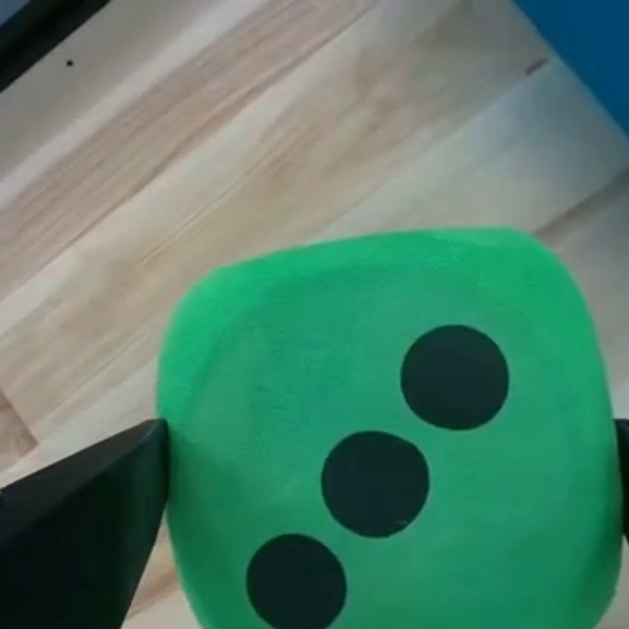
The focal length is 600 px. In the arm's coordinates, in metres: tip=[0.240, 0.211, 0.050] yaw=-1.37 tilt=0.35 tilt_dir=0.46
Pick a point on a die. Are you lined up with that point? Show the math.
Die: at (382, 469)
Spot straight below the gripper: (390, 441)
Error right in the image ~ -0.002 m
Error up in the image ~ -0.003 m
Image right, in the arm's axes = (cos(yaw), sin(yaw)) = (cos(-1.37), sin(-1.37)) = (0.199, -0.980)
Image up, in the arm's axes = (-sin(yaw), cos(yaw)) = (0.980, 0.199)
Move = error right * image right + error up * image up = -0.002 * (0.199, -0.980) + (-0.003) * (0.980, 0.199) = (-0.003, 0.001) m
Target = tip + move = (0.240, 0.211) + (-0.003, 0.001) = (0.237, 0.212) m
Distance to move = sqrt((-0.003)**2 + 0.001**2) = 0.003 m
Lined up (within 0.02 m)? 0.003 < 0.02, so yes
